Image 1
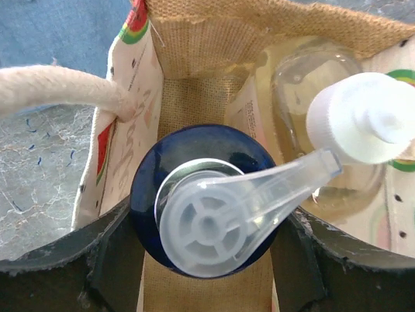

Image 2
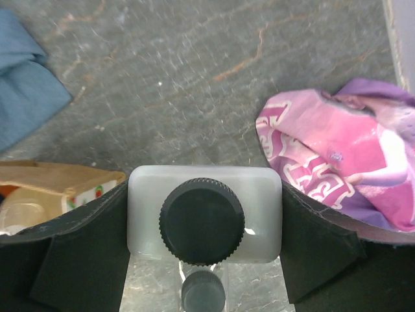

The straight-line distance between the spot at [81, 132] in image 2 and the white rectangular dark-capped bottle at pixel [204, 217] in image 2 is thirteen inches.
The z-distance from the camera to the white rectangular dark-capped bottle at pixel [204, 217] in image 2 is four inches.
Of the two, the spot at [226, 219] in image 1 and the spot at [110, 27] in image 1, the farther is the spot at [110, 27] in image 1.
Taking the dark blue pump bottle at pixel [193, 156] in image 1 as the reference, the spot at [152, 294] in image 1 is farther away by six inches.
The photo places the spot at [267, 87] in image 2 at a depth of fifteen inches.
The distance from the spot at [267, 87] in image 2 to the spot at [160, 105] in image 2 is six inches.
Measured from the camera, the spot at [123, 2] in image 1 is ten inches away.
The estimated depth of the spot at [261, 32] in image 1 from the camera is six inches.
